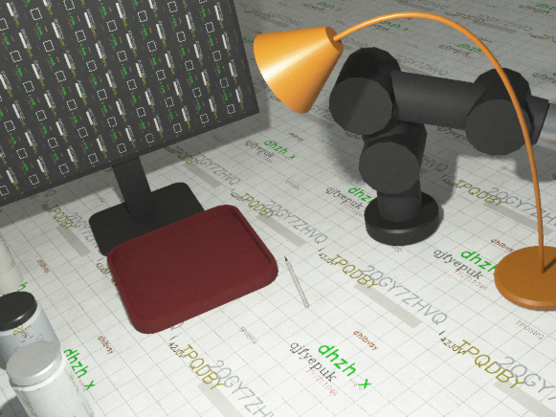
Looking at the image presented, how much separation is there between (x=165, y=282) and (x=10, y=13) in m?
0.523

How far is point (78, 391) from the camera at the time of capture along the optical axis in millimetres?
1081

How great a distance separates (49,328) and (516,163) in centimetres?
91.9

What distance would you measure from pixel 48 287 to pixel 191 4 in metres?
0.590

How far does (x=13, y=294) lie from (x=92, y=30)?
1.557 ft

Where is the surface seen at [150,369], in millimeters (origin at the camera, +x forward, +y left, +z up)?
(1192, 201, -255)

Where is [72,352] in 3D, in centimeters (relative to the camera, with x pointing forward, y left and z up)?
(126.3, 34.3, -24.0)

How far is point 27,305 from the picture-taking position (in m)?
1.207

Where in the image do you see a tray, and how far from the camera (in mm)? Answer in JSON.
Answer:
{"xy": [190, 268], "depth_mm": 1387}

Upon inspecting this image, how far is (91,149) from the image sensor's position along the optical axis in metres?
1.442

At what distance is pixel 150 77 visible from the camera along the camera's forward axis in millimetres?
1422

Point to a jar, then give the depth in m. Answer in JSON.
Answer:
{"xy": [17, 322], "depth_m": 1.186}

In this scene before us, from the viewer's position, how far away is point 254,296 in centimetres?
128.9

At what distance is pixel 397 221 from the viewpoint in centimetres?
132.5

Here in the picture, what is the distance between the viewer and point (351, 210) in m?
1.443

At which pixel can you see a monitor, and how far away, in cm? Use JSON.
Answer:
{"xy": [91, 83], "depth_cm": 138.4}

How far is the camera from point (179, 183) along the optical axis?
1637 mm
